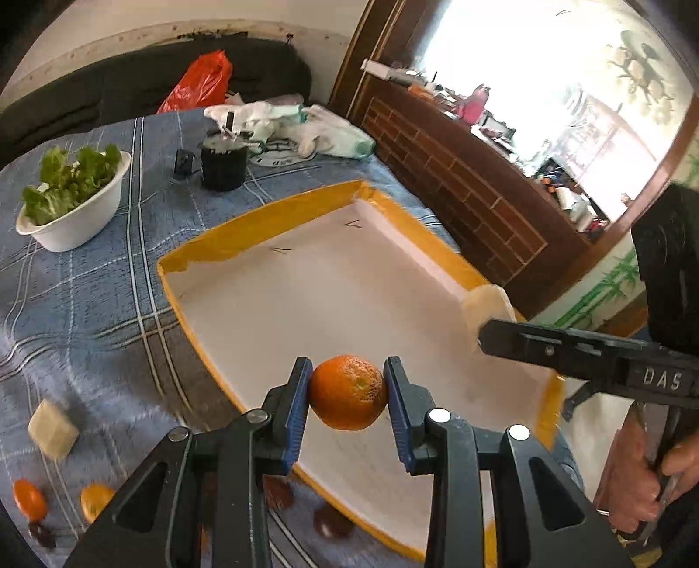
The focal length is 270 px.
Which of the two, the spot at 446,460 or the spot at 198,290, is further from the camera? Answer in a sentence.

I'd go with the spot at 198,290.

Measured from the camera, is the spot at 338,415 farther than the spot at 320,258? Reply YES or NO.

NO

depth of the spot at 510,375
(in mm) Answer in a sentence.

It's 237 mm away.

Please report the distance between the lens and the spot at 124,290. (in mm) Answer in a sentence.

It's 171 mm away.

